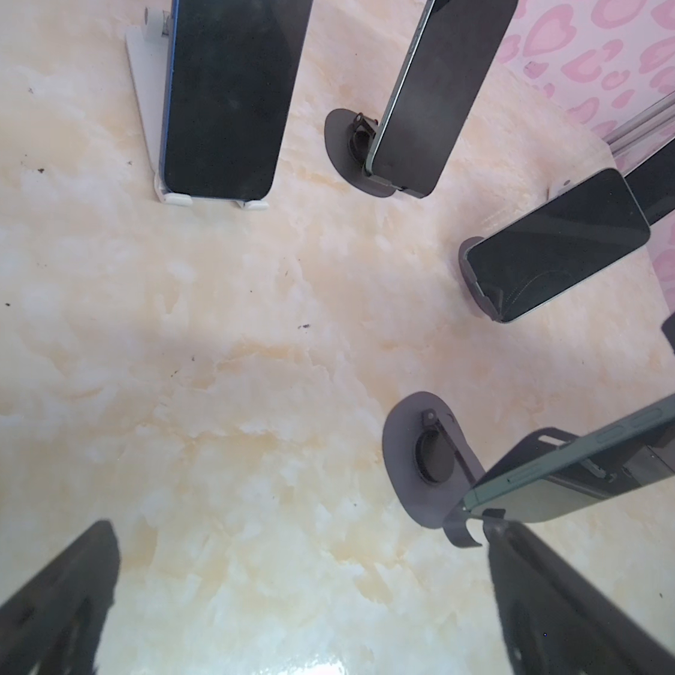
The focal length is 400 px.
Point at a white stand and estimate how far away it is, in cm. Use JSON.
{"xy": [148, 41], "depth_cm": 27.0}
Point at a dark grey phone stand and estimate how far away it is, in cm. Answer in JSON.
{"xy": [348, 129], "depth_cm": 36.2}
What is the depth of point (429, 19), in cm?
27.0
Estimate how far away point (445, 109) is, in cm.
30.7
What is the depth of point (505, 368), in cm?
36.7
